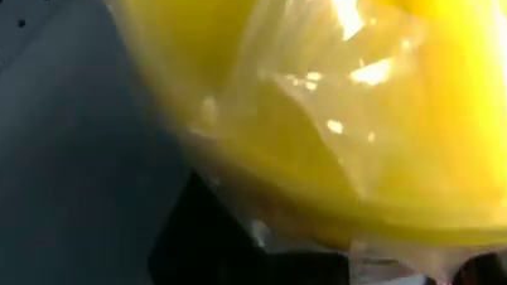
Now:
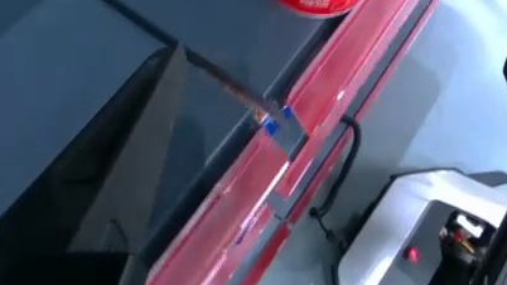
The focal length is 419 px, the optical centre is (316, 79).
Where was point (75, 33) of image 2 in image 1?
out of view
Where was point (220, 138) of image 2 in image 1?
out of view
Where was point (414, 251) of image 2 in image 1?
out of view
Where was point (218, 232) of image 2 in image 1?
out of view
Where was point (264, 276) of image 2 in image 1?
out of view
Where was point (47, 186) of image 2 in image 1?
on the gripper
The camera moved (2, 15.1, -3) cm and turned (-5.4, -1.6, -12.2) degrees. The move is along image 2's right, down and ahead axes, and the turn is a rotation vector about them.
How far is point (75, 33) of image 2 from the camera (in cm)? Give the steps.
Match in image 1: out of view, so can't triangulate
Depth ≈ 22.7 cm
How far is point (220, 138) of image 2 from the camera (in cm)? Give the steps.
Match in image 1: out of view, so can't triangulate
Depth ≈ 21.2 cm
